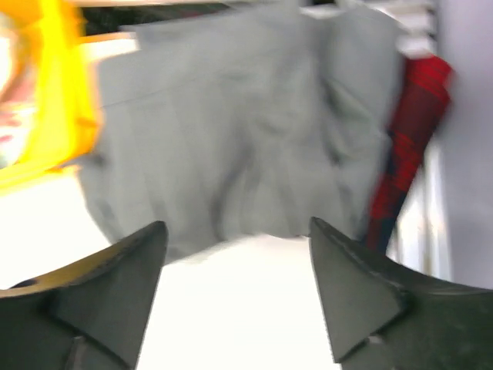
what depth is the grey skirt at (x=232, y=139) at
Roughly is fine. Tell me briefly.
248 mm or so.

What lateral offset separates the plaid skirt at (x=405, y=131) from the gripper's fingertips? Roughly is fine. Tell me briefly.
For the plaid skirt at (x=405, y=131): 158 mm to the right.

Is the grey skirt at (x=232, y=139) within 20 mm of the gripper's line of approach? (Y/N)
N

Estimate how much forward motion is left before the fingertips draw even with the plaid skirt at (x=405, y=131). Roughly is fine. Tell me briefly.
Roughly 147 mm ahead of the tips.

